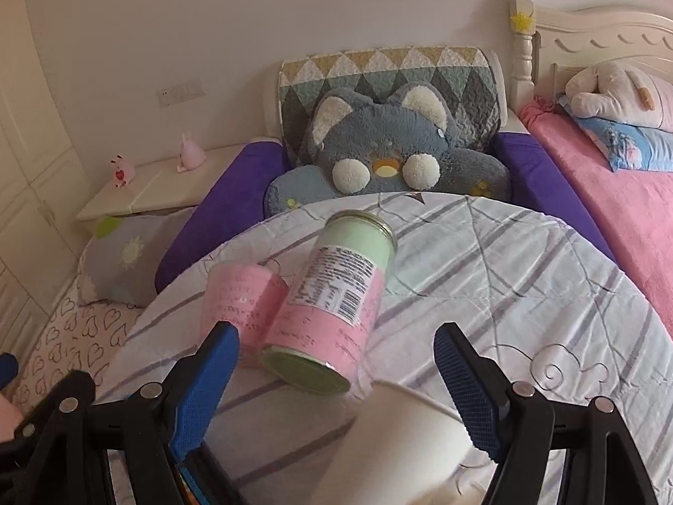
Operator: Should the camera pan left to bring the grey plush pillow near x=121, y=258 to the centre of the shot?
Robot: Yes.
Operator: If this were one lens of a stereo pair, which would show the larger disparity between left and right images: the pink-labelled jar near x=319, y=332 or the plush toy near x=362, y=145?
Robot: The pink-labelled jar.
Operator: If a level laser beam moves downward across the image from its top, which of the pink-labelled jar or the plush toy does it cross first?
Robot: The plush toy.
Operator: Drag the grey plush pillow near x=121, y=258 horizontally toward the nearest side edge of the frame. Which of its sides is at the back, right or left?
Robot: Right.
